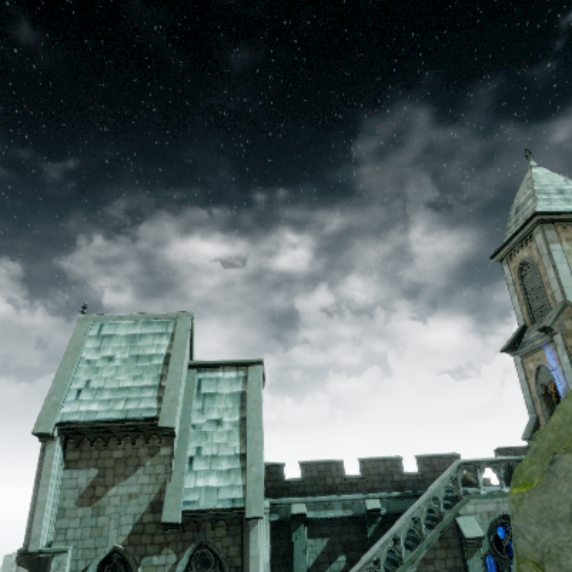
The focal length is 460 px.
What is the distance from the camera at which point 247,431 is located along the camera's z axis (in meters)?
19.9

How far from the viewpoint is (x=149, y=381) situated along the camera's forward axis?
66.4 feet

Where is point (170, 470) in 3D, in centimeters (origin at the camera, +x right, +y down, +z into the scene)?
(-455, 717, 1854)

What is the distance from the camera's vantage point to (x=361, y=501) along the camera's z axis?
68.9 feet

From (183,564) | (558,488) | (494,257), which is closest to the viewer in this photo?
(558,488)

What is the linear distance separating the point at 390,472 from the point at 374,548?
725cm

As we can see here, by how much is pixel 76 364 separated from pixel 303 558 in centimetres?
1286

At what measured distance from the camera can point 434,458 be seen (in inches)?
1001

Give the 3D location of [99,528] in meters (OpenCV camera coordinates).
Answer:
(-6.98, 8.98, 17.79)

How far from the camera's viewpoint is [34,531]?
17.3 metres

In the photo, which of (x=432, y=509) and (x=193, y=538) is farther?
(x=432, y=509)

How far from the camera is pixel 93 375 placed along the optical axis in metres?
20.4

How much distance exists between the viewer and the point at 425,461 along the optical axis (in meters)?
25.4

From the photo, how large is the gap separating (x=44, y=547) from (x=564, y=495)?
678 inches

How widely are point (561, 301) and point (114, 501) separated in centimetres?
2242

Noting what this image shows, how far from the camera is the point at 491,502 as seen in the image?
1891 centimetres

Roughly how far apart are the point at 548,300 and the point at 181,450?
20.0m

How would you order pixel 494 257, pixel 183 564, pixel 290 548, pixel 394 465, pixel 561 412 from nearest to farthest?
pixel 561 412 < pixel 183 564 < pixel 290 548 < pixel 394 465 < pixel 494 257

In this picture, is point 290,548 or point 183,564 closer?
point 183,564

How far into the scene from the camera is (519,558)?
9257mm

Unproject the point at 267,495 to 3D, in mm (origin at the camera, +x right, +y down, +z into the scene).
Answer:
(-977, 10793, 24543)

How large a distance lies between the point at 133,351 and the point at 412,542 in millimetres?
14392

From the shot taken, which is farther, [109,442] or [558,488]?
[109,442]
